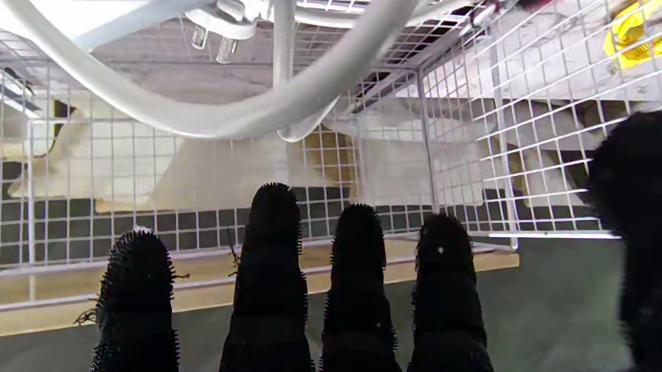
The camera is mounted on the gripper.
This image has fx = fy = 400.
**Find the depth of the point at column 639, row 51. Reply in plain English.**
Judging by eye, the point at column 639, row 51 is 12.7 inches from the camera.

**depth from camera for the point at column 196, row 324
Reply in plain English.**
The point at column 196, row 324 lies at roughly 27.2 inches from the camera.

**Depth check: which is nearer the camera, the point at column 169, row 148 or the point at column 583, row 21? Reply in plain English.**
Of the point at column 169, row 148 and the point at column 583, row 21, the camera is closer to the point at column 583, row 21.

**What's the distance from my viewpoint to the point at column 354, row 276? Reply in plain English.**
The range from the camera to the point at column 354, row 276 is 4.4 inches.

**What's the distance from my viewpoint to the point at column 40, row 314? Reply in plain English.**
The distance from the camera to the point at column 40, row 314 is 7.6 inches.

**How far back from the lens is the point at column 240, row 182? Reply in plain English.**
The z-distance from the camera to the point at column 240, row 182 is 29.3 inches.

